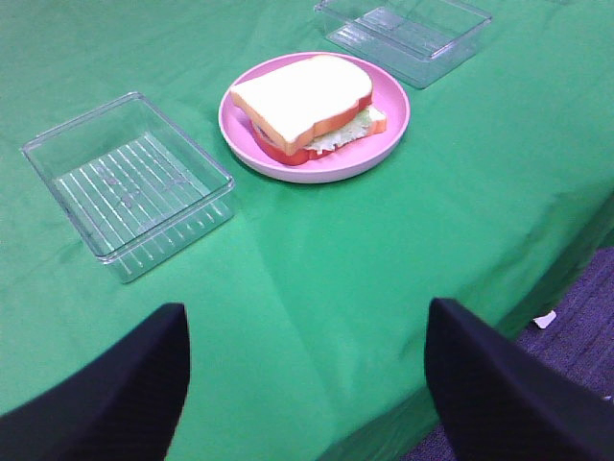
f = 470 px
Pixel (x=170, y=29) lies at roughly 706 millimetres from the camera.
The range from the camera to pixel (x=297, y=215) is 463 millimetres.
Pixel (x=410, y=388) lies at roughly 361 millimetres from the camera.
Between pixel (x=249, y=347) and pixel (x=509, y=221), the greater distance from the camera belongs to pixel (x=509, y=221).
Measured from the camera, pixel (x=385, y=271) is 419 millimetres away.
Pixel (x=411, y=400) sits 370 millimetres from the camera.
